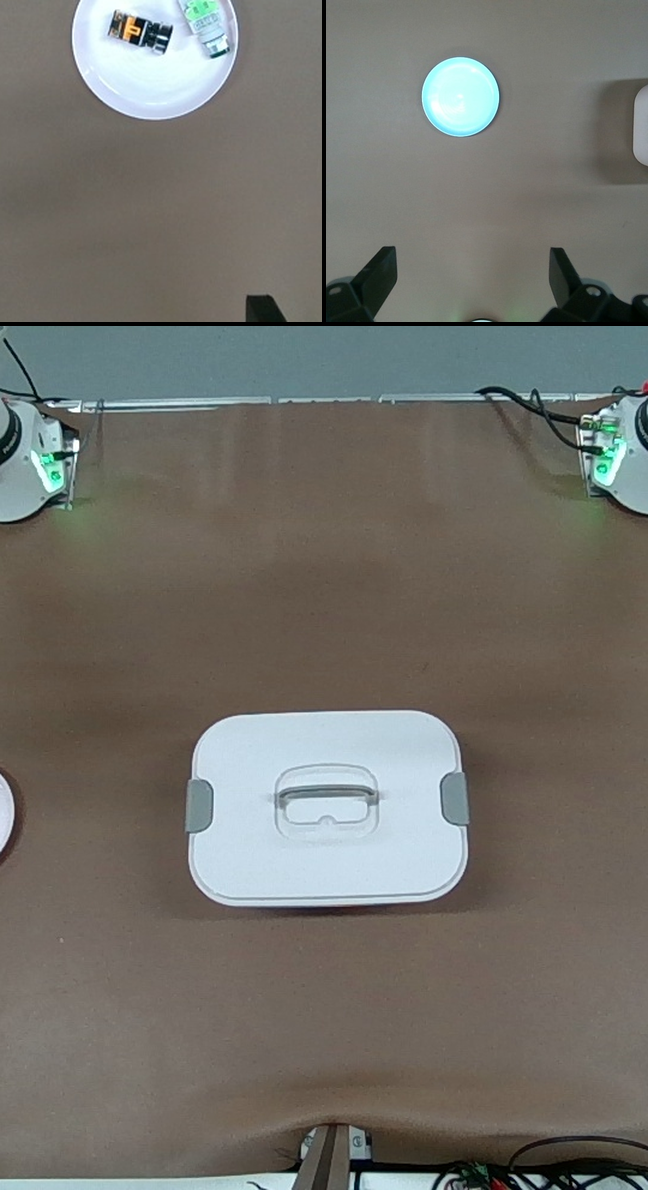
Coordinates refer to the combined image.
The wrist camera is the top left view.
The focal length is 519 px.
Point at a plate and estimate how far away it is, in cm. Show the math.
Position in the image: (151, 96)
Edges: (71, 36), (238, 36)
Apparent span = 238 − 71 = 167 px
Actual span ≈ 18.5 cm
Depth = focal length × actual span / apparent span = 519 × 18.5 / 167 = 57.5 cm
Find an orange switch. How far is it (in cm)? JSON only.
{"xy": [140, 32], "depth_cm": 55.6}
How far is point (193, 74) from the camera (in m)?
0.59
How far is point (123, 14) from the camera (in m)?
0.57
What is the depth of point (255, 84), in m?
0.59
